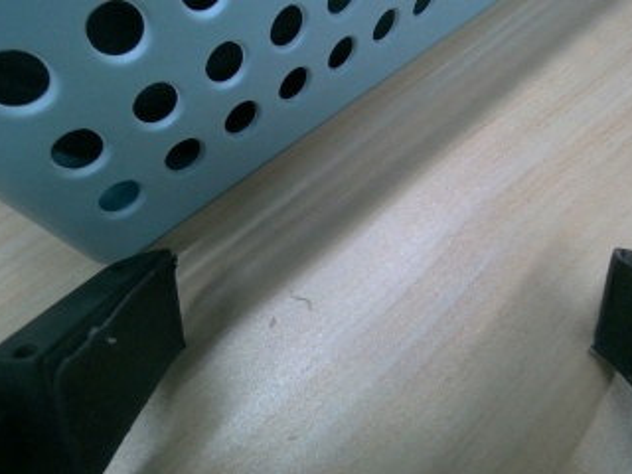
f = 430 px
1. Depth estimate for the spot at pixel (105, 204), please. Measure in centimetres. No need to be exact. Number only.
9
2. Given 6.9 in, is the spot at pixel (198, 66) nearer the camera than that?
Yep
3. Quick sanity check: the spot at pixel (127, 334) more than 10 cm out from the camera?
Nope
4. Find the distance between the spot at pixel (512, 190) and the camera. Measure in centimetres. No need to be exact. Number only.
11
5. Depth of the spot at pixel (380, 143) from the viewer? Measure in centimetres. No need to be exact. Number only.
12
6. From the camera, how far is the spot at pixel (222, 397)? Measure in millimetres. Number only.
93
